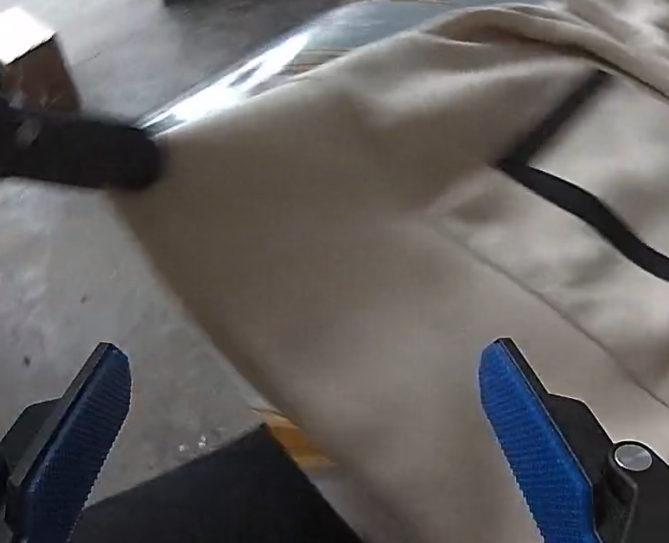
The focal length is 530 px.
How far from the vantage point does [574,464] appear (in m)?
0.074

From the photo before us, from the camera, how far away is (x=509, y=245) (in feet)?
0.578

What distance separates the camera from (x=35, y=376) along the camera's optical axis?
0.663m

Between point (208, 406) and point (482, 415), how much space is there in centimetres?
56.1

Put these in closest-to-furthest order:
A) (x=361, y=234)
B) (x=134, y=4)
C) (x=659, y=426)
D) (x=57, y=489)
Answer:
(x=57, y=489)
(x=659, y=426)
(x=361, y=234)
(x=134, y=4)

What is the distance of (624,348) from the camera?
14.7 cm

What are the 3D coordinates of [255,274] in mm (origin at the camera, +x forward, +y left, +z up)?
(170, 25, -1)

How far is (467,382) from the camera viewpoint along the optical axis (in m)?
0.148

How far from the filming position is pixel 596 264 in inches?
6.70

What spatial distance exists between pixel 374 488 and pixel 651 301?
0.359 ft

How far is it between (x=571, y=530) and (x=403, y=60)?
0.224 m

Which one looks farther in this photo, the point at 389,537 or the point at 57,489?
the point at 389,537

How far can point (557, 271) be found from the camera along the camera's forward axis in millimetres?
167

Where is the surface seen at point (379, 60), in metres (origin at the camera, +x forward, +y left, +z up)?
(0.239, -0.022, 0.100)

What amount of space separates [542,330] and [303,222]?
0.282ft

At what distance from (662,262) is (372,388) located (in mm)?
121

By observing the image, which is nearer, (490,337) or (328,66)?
(490,337)

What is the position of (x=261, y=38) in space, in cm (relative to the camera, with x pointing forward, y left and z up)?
(114.2, 16.8, 54.1)

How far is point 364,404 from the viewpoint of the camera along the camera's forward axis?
0.483ft

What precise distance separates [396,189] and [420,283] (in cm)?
4.1

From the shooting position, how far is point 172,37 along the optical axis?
3.835 ft

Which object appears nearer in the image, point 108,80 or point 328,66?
point 328,66

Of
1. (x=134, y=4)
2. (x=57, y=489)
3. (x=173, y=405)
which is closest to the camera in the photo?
(x=57, y=489)
